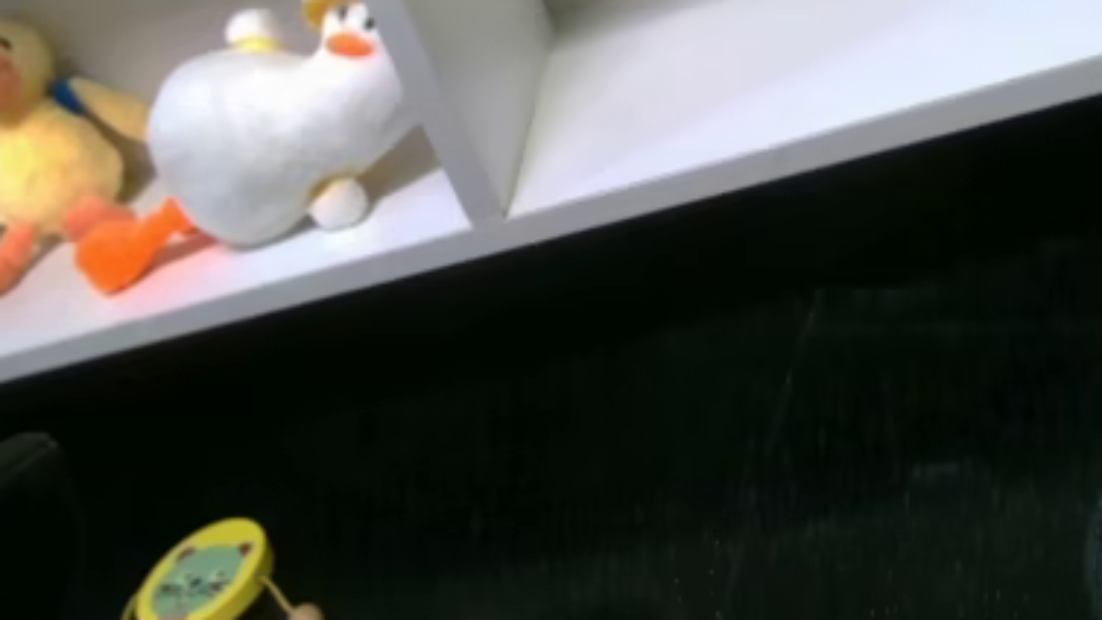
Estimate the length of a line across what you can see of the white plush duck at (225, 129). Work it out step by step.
True span ≈ 7.3 cm
Edge pixels: (202, 56), (260, 240)
Span in pixels = √((260 - 202)² + (240 - 56)²) = 193 px
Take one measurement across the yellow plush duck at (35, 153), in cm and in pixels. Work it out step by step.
True span ≈ 10.9 cm
Edge pixels: (28, 268), (43, 40)
Span in pixels = √((43 - 28)² + (268 - 40)²) = 228 px
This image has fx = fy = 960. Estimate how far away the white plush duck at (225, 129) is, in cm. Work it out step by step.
Depth = focal length · true span / span in pixels = 960 · 7.3 / 193 = 36.3 cm
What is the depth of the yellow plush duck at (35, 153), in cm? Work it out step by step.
Depth = focal length · true span / span in pixels = 960 · 10.9 / 228 = 45.9 cm
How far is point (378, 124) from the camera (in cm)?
35.2
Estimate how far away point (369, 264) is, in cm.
33.8
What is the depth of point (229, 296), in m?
0.355
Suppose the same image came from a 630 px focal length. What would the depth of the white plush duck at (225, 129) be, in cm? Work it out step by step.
Depth = focal length · true span / span in pixels = 630 · 7.3 / 193 = 23.8 cm
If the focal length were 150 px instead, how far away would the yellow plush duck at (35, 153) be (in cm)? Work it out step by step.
Depth = focal length · true span / span in pixels = 150 · 10.9 / 228 = 7.2 cm
